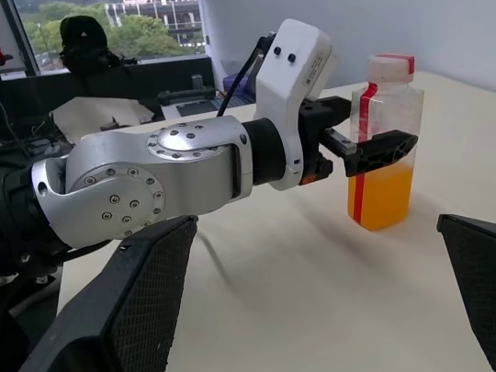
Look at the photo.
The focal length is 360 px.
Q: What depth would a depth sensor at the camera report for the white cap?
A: Approximately 29.1 cm
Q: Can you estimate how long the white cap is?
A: Approximately 3.6 cm
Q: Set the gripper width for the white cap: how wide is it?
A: Approximately 2.4 cm
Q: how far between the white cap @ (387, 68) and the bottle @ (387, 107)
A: Approximately 3.1 cm
